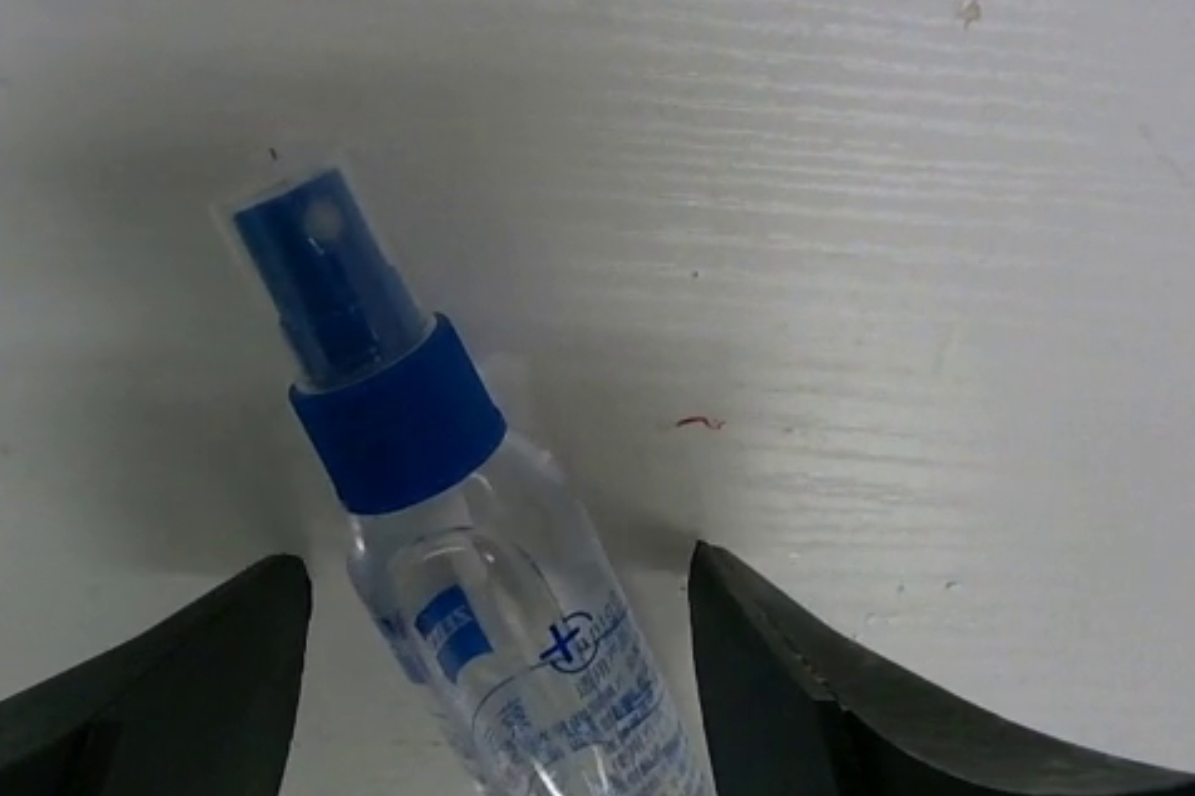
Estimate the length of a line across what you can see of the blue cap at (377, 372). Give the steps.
Actual size ≈ 3.8 cm
Edge pixels: (287, 191), (437, 492)
Size in the image = √((437 − 287)² + (492 − 191)²) = 336 px
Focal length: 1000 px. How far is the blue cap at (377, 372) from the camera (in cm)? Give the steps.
Depth = focal length × actual size ÷ size in the image = 1000 × 3.8 ÷ 336 = 11.3 cm
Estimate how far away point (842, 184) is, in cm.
12.8
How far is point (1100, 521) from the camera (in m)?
0.15
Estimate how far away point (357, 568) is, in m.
0.13
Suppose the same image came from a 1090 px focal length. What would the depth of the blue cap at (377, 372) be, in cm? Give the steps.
Depth = focal length × actual size ÷ size in the image = 1090 × 3.8 ÷ 336 = 12.3 cm
